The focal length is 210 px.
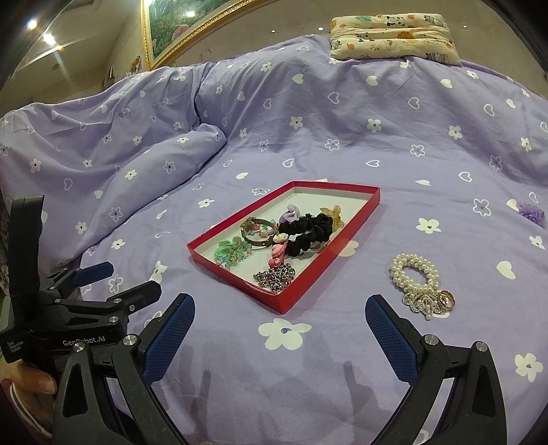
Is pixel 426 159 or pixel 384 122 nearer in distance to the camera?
pixel 426 159

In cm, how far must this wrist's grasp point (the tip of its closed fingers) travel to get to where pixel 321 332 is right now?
6.6

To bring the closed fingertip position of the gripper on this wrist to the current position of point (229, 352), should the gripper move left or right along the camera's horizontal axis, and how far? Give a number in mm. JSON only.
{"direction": "left", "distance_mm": 42}

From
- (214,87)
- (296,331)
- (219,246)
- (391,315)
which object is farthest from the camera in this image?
(214,87)

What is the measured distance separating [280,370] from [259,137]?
708mm

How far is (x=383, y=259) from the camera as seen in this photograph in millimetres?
237

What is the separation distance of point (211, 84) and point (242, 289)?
91.1 cm

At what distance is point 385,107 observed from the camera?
46.7 cm

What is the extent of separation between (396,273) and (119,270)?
480 millimetres

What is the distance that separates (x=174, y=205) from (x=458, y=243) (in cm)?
65.0

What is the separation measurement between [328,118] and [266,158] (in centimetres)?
22.9

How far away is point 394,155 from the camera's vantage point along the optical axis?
462 millimetres

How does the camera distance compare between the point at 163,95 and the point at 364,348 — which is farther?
the point at 163,95

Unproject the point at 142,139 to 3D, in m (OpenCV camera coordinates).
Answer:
(-0.564, -0.397, 0.674)

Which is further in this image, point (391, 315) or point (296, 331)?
point (296, 331)

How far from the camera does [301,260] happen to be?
27.2 cm

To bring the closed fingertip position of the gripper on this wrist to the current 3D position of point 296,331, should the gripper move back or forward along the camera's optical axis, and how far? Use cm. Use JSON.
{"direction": "forward", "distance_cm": 3.5}

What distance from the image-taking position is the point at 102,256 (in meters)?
0.386

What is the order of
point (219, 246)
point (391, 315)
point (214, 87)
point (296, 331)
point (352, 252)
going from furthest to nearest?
point (214, 87)
point (219, 246)
point (352, 252)
point (296, 331)
point (391, 315)

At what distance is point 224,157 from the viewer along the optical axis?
2.485 feet

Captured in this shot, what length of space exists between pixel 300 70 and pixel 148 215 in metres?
0.646

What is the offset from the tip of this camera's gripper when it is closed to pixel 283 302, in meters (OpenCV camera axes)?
(0.003, 0.028, 0.065)

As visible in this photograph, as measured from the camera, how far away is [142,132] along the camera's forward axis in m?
0.669

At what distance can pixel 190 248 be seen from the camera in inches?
12.52

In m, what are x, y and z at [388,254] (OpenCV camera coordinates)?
(0.140, 0.025, 0.243)

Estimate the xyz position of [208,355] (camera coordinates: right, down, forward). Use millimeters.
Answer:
(-61, 104, 154)

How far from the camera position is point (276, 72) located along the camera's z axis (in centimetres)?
55.2
